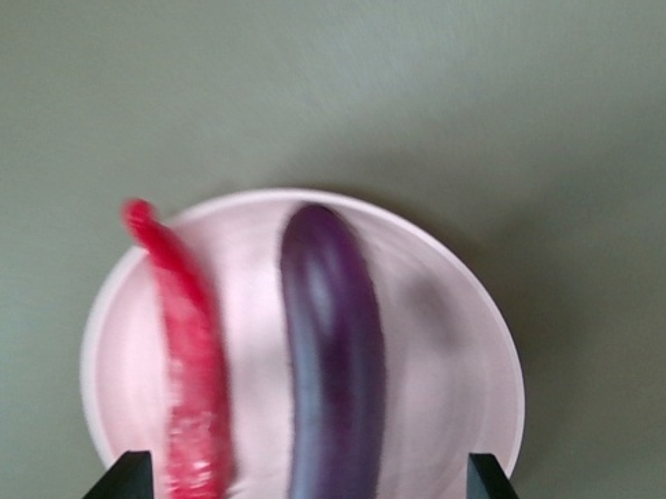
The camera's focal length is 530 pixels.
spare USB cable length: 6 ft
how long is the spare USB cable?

6 ft

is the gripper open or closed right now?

open

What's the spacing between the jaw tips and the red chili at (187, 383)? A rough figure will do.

Distance from the claw tips to the red chili at (187, 383) is estimated at 94 millimetres.

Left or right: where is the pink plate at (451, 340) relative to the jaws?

To grasp the pink plate at (451, 340), the jaws have to slide right.

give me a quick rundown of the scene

A pale pink round dish sits on a plain gray-green surface, holding a glossy dark purple eggplant and a red chili pepper. The chili's thin end sticks out over the rim. Two dark gripper tips show at the bottom edge of the frame.

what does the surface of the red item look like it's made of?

shiny plastic or rubber, maybe

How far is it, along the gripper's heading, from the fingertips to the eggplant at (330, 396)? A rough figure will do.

Depth-wise, along the approach, the eggplant at (330, 396) lies in front of the fingers by 44 millimetres.

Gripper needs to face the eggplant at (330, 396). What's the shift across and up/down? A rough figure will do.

Lining the jaws up with the eggplant at (330, 396) requires a translation of 5 millimetres to the right and 7 millimetres up.

